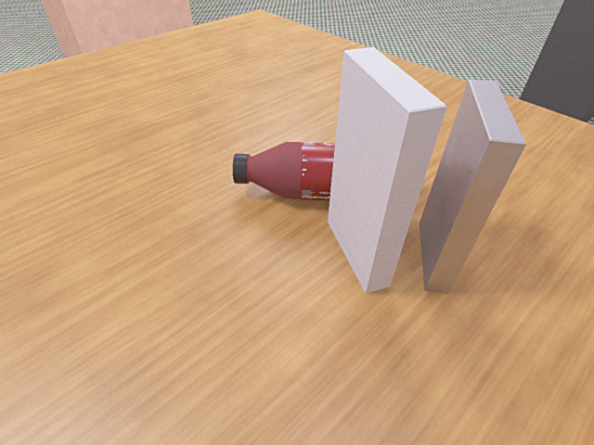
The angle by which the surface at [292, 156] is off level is 24 deg.
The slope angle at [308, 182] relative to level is 74 deg.
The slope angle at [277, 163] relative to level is 45 deg.
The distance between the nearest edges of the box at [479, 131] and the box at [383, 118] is 0.03 meters.
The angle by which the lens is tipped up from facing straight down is 45 deg.
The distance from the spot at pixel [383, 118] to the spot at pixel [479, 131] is 0.06 meters.
